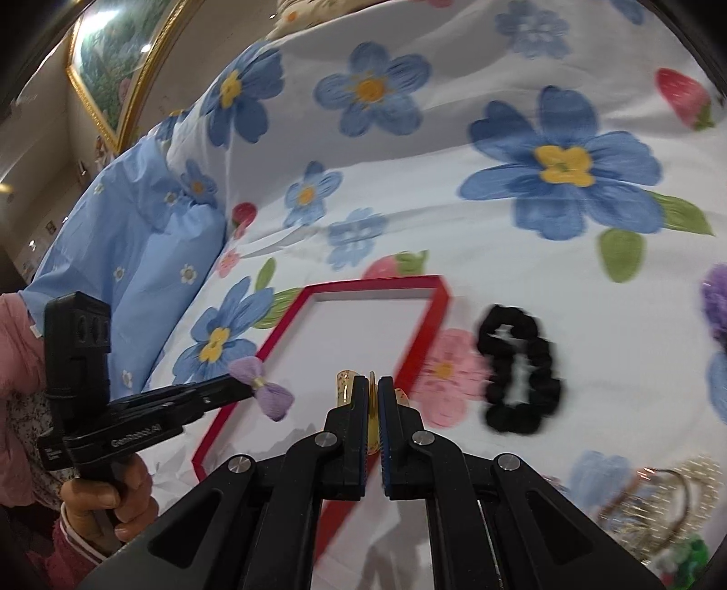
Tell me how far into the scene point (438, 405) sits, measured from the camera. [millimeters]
Maybe 193 mm.
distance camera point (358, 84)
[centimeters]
31.8 cm.
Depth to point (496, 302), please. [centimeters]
It's 21.6 cm away.
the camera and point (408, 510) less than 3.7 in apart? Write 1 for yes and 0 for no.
0
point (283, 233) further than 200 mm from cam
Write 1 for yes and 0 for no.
1
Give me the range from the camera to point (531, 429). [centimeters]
Roughly 14.3 cm.
